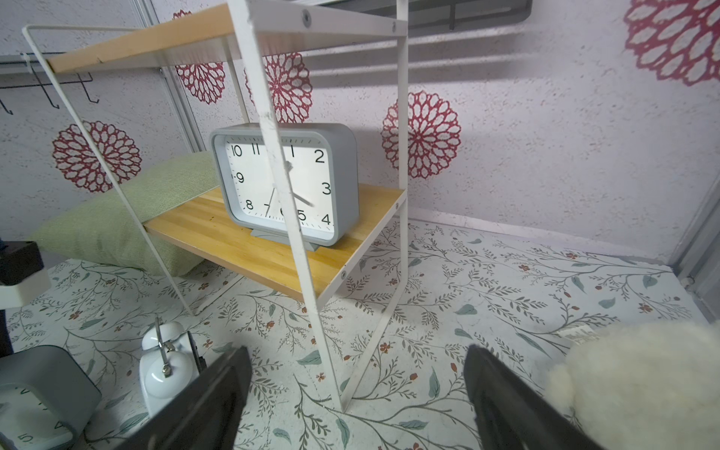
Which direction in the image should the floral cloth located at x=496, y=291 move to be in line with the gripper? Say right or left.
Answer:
left
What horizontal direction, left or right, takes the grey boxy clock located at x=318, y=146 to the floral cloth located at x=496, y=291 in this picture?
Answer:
right
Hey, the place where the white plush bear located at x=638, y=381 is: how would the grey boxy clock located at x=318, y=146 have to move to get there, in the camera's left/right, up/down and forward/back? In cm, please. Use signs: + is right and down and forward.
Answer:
[25.0, 17.5, -1.9]
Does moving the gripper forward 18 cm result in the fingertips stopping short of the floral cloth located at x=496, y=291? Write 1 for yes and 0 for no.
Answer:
1
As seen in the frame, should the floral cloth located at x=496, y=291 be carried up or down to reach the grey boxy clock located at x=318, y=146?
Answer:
up
